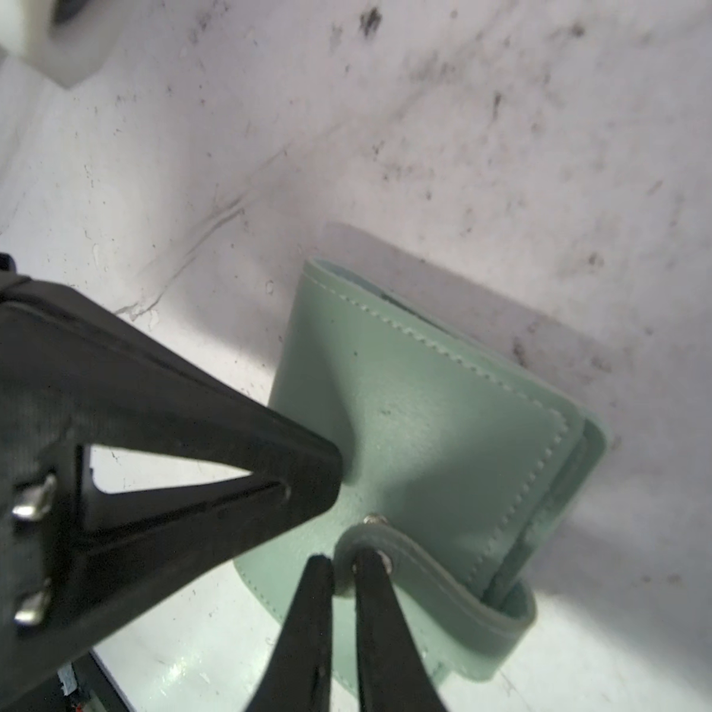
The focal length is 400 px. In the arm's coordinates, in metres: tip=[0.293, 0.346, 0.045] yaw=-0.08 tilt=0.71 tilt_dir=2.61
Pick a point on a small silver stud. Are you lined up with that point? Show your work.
Small silver stud: pixel (370, 520)
Spot straight below the gripper: (397, 520)
Offset right in the picture ≈ -0.001 m
Offset up in the picture ≈ 0.007 m
Picture right, in the arm's axes = (cos(yaw), sin(yaw)) = (cos(-0.08), sin(-0.08)) = (0.997, -0.080)
Picture up, in the arm's axes = (-sin(yaw), cos(yaw)) = (0.080, 0.997)
Move = offset right · picture right + offset up · picture up = -0.001 · (0.997, -0.080) + 0.007 · (0.080, 0.997) = (0.000, 0.007) m
New position = tip + move = (0.293, 0.346) + (0.000, 0.007) = (0.293, 0.353) m
Length of the move = √(0.000² + 0.007²) = 0.007 m
Lined up (within 0.02 m)? 0.007 < 0.02, so yes
